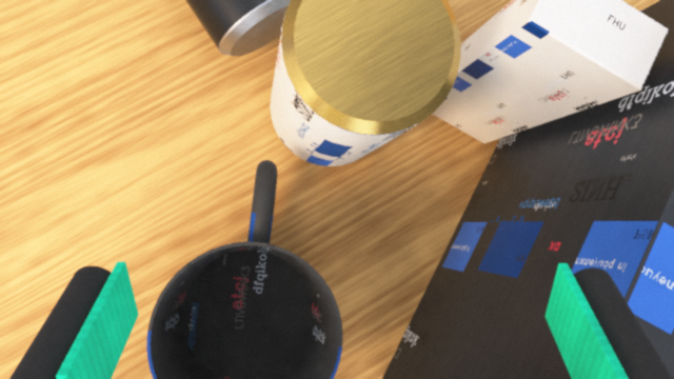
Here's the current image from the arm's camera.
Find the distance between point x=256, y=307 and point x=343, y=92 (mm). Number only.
151
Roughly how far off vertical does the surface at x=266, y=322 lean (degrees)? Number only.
90
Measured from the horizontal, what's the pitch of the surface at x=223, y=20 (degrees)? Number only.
46
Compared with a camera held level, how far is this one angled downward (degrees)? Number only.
81
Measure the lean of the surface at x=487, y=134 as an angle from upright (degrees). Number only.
0
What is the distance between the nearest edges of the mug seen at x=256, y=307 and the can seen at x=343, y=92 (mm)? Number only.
15
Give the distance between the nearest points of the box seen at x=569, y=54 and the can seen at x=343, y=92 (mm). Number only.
17
